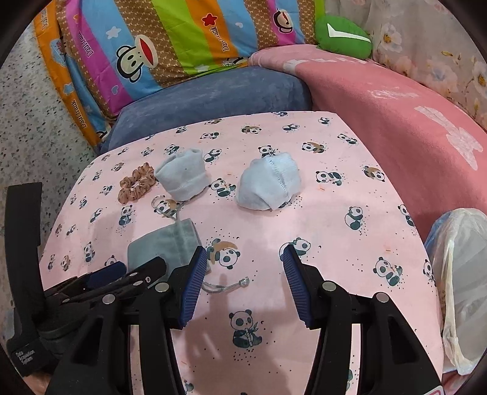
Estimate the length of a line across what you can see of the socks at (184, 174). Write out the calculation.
Real span ≈ 5.8 cm
Edges: (164, 189), (204, 160)
Apparent span = √((204 - 164)² + (189 - 160)²) = 49 px
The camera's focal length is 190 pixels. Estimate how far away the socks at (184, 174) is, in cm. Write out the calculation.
Distance = focal length · real span / apparent span = 190 · 5.8 / 49 = 22.5 cm
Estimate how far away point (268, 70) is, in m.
0.663
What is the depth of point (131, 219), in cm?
23.1
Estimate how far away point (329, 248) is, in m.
0.170
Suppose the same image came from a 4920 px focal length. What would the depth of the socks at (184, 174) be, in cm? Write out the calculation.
Distance = focal length · real span / apparent span = 4920 · 5.8 / 49 = 582.4 cm
